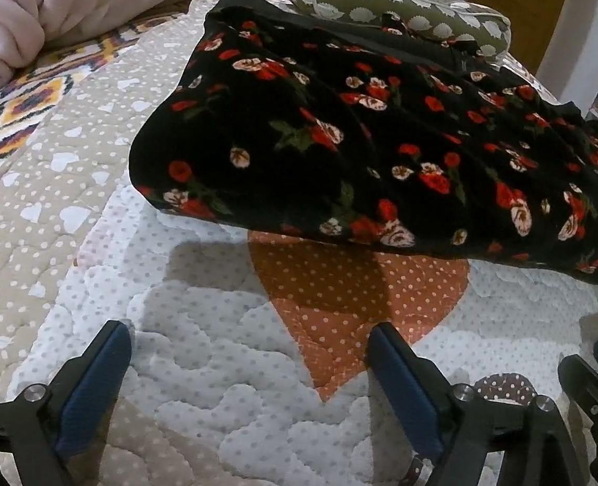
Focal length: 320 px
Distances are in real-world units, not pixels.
Going straight from the spot at (9,196) to the spot at (11,231) covers three centimetres.
Checking the spot at (326,203) against the spot at (197,426), the one with less depth is the spot at (197,426).
Measured from the camera, the spot at (11,231) is eleven centimetres away.
Seen from the camera, the spot at (323,197) lies at a depth of twelve centimetres.
From the camera's viewpoint, the closer of the spot at (385,391) and the spot at (9,196) is the spot at (385,391).
A straight line from the spot at (256,63) to the spot at (197,426) would be fifteen centimetres long.
Relative to the camera, the spot at (256,63) sits at a depth of fourteen centimetres.
